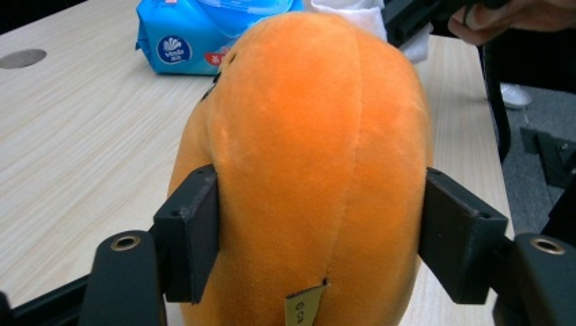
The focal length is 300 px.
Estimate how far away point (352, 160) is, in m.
0.070
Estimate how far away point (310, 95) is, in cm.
7.0
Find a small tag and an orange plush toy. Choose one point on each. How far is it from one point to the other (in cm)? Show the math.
Small tag: pixel (303, 302), depth ≈ 7.2 cm
Orange plush toy: pixel (309, 125), depth ≈ 7.0 cm
Gap in the image plane ≈ 4.3 cm
Depth gap = 7.2 − 7.0 = 0.2 cm
Total distance = √(gap in the image plane² + depth gap²) = √(4.3² + 0.2²) = 4.3 cm
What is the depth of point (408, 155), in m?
0.074
